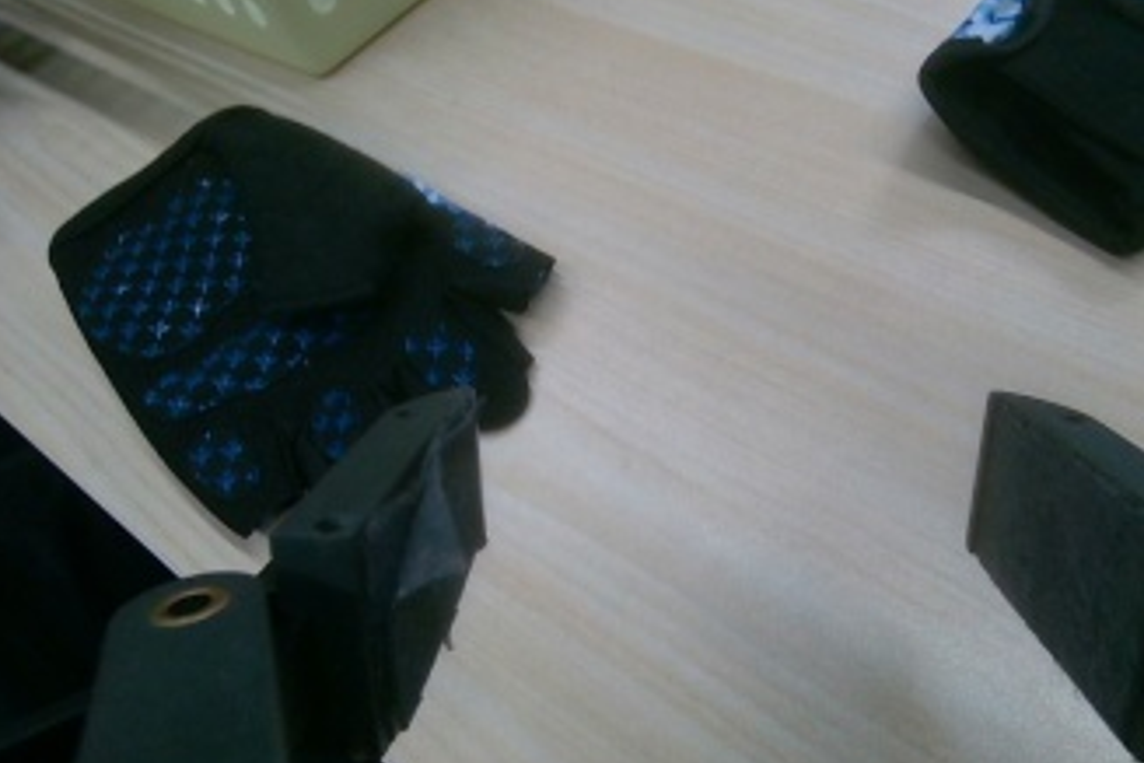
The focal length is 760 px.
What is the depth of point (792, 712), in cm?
12.5
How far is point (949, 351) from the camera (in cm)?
16.2
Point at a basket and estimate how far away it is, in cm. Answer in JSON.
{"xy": [299, 12], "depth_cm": 21.7}
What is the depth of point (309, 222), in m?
0.19
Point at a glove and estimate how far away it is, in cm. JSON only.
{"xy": [288, 288], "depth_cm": 17.8}
